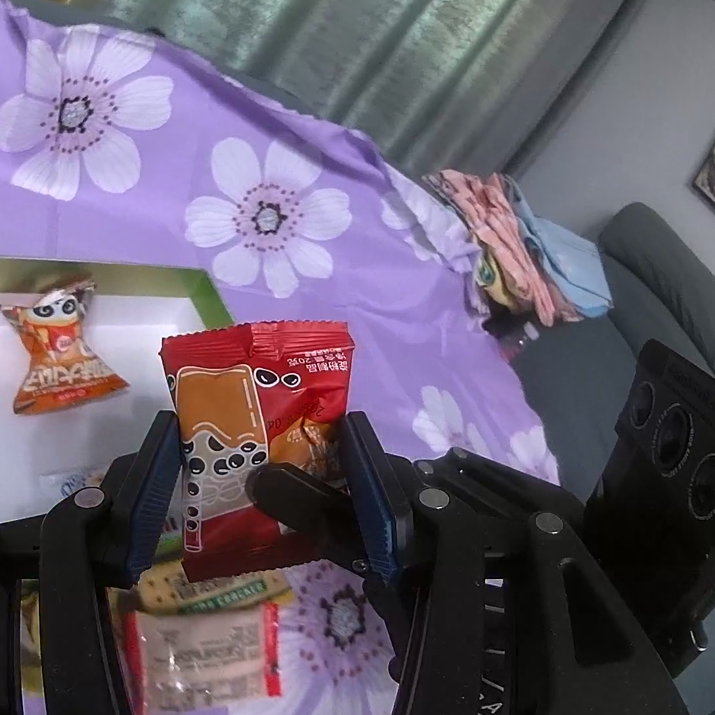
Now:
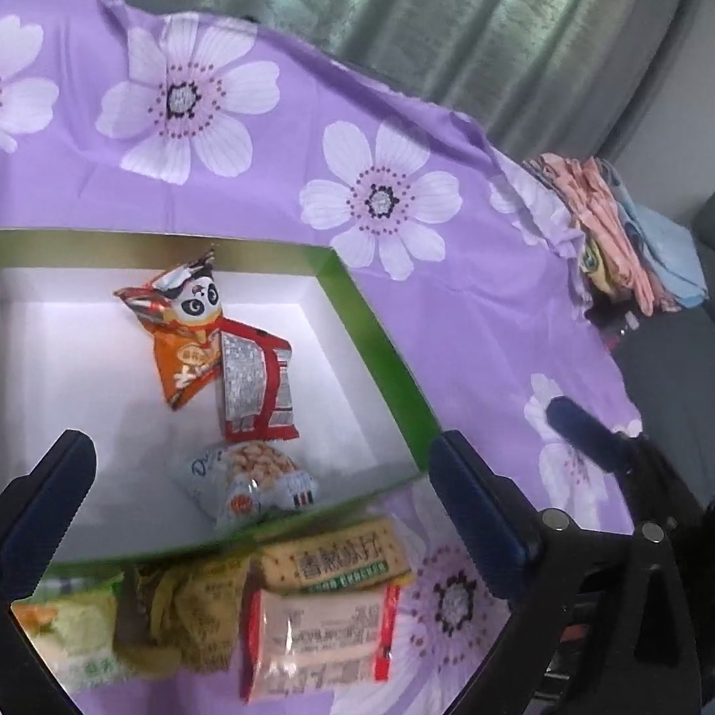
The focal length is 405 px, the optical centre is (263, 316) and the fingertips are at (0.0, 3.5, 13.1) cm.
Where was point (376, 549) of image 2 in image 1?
[253, 569]
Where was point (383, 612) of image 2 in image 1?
[264, 630]
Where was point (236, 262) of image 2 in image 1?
[112, 286]
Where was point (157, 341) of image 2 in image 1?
[33, 362]
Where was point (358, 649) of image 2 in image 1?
[242, 667]
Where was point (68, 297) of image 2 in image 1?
out of view
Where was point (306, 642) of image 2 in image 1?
[186, 661]
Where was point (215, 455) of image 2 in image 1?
[80, 478]
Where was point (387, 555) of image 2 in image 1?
[264, 575]
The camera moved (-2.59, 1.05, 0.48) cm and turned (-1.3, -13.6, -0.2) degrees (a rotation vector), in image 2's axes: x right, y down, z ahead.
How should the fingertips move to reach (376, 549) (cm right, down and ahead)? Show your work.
In image 1: (253, 569)
Lens distortion: too large to triangulate
Depth ≈ 22.0 cm
Right of the camera ≈ 7.2 cm
Down from the camera ≈ 14.9 cm
From the fingertips = (right, down, depth) - fingertips = (7.2, 14.9, 22.0) - (0.0, 3.5, 13.1) = (7.2, 11.4, 8.9) cm
Is that point where the fingertips would close? no
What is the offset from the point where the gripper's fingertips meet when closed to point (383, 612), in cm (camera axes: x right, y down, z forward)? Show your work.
In image 1: (264, 630)
Lens distortion: too large to triangulate
Depth ≈ 18.3 cm
Right of the camera ≈ 7.0 cm
Down from the camera ≈ 17.3 cm
From the fingertips = (right, down, depth) - fingertips = (7.0, 17.3, 18.3) - (0.0, 3.5, 13.1) = (7.0, 13.8, 5.2) cm
Is that point where the fingertips would close? no
